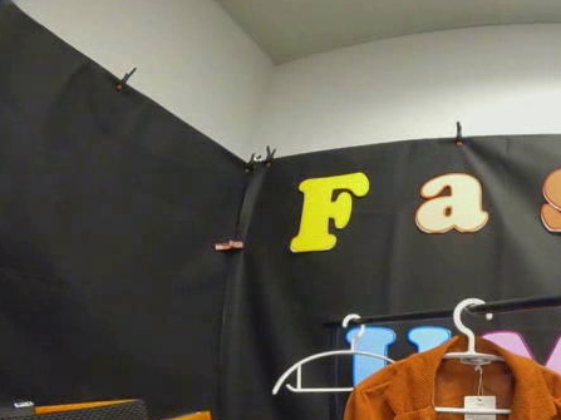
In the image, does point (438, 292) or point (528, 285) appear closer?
point (528, 285)

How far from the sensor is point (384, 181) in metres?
1.344

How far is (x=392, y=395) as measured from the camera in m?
0.507

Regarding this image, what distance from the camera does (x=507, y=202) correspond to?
108.0 cm

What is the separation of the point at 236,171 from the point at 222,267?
1.448ft

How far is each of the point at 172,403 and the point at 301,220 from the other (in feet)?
2.702

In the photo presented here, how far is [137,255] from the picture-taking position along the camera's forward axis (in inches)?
50.91

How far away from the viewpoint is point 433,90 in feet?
6.025

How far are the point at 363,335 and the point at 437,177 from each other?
2.053 ft

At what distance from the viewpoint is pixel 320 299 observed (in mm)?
1252

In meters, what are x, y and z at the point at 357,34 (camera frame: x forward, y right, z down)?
(2.345, 0.333, -1.269)

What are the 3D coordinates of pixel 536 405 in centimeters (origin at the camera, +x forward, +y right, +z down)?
(40.5, 33.3, 30.6)

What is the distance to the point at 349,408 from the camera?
0.533 metres

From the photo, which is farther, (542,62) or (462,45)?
(462,45)

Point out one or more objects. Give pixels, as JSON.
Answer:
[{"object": "empty white hanger", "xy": [323, 366]}]

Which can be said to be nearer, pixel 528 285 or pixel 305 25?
pixel 528 285

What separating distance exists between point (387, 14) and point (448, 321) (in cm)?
205.4

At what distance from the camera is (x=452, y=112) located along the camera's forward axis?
1703 millimetres
